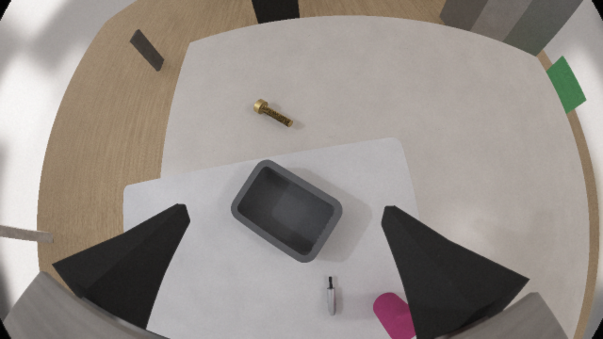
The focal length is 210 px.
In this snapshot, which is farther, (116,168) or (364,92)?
(116,168)

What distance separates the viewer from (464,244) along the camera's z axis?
20.3 cm

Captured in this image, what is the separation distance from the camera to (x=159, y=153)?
128.6cm

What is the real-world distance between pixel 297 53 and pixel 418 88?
19.6 cm

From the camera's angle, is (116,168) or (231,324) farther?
(116,168)

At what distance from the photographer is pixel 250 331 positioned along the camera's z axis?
198mm

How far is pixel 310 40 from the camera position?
30.2cm

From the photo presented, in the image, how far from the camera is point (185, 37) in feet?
5.367

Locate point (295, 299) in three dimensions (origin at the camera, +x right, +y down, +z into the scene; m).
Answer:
(-0.007, 0.149, 0.207)

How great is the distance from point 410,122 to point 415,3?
2.502m

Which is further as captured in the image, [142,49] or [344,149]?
[142,49]

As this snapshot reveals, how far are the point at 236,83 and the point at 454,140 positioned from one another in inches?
13.13

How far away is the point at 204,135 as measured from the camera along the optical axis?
10.64 inches

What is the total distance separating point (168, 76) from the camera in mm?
1491

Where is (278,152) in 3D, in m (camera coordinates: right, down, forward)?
(-0.028, -0.021, 0.254)

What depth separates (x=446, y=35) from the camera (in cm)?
29.7

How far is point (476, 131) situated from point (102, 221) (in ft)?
7.474
